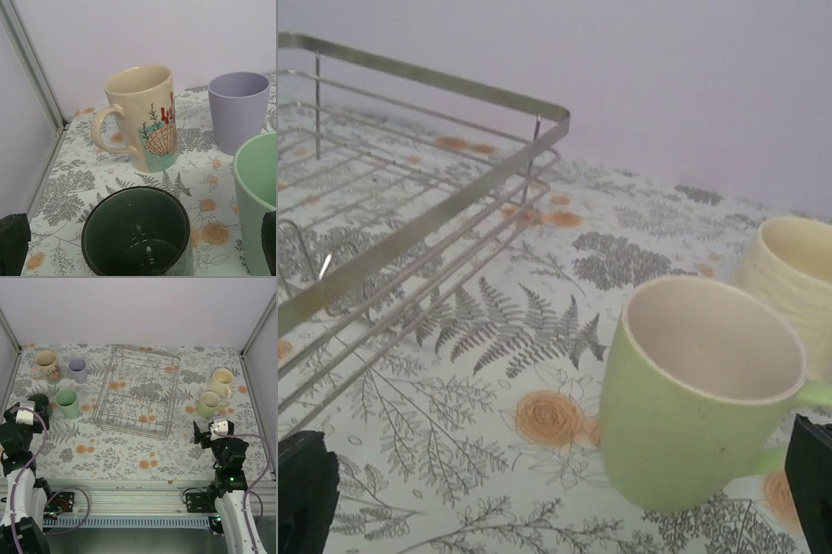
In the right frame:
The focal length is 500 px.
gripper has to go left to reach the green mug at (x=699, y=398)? nope
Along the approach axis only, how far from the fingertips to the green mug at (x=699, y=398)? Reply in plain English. The remaining forward travel before the fingers are even with the green mug at (x=699, y=398) is 3.1 inches.
